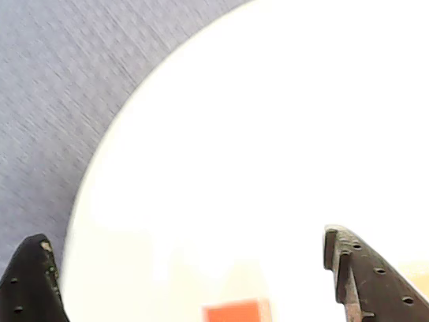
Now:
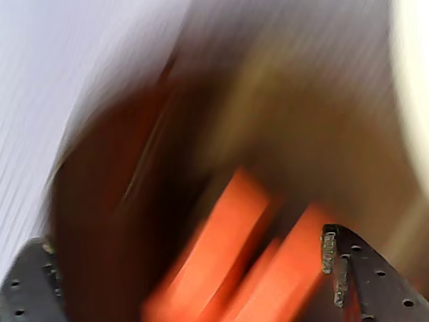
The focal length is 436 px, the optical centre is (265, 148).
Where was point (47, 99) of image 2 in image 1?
out of view
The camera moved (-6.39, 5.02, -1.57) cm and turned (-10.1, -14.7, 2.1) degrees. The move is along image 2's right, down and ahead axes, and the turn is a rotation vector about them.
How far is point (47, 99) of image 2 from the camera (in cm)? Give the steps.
Same point in image 1: out of view, so can't triangulate
Depth by eye ~ 19.8 cm
